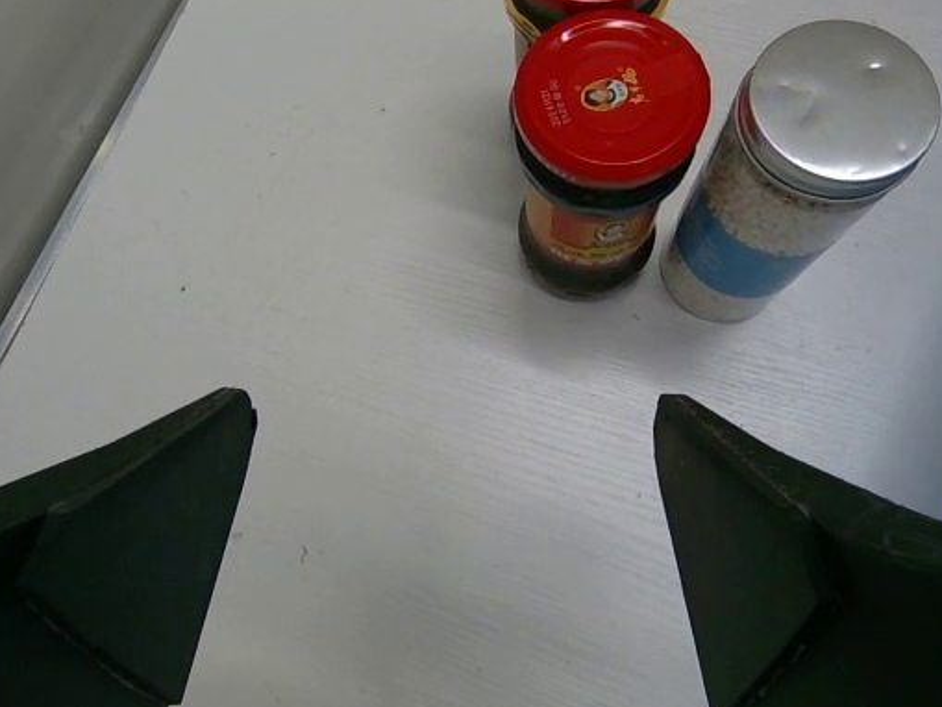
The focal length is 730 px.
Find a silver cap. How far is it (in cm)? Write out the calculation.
Location: (841, 102)
Endpoints: (764, 51), (913, 167)
Apparent span = sqrt((913 - 764)^2 + (167 - 51)^2) = 189 px
True span ≈ 5.6 cm
Depth = focal length * true span / apparent span = 730 * 5.6 / 189 = 21.6 cm
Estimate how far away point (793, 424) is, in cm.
33.9
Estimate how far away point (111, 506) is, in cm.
9.7
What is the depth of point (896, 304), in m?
0.351
